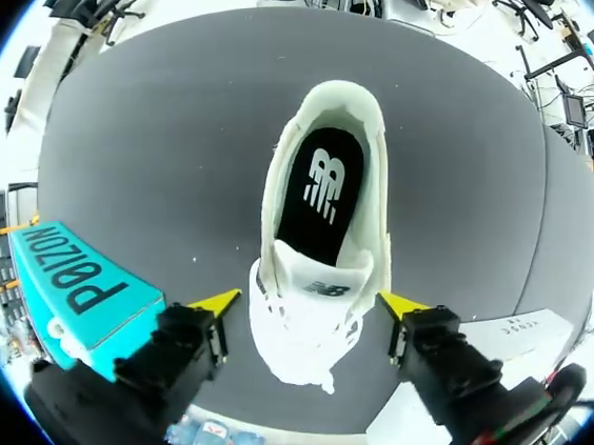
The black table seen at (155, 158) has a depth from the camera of 24 cm.
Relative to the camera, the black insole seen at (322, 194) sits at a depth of 18 cm.
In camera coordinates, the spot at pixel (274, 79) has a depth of 21 cm.
